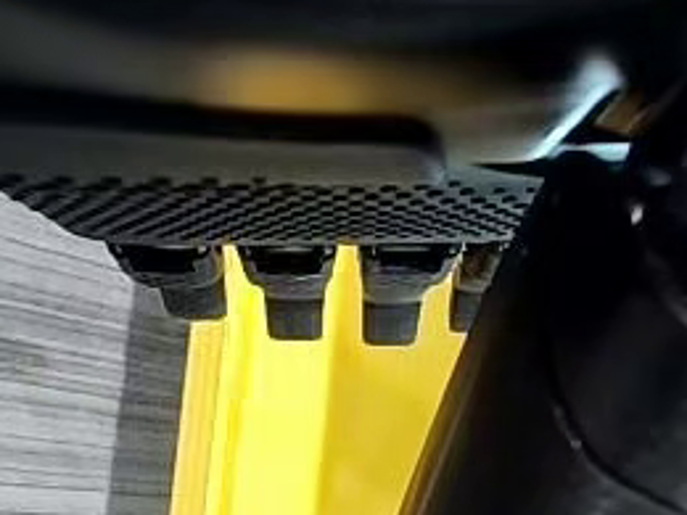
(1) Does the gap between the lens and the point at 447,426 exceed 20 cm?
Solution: no
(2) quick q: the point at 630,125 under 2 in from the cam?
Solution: no
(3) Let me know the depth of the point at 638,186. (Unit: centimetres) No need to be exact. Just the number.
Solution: 6
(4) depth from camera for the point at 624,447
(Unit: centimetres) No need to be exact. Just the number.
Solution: 6
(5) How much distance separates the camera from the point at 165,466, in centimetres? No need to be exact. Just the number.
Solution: 72
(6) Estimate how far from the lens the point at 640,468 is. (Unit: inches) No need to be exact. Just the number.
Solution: 2
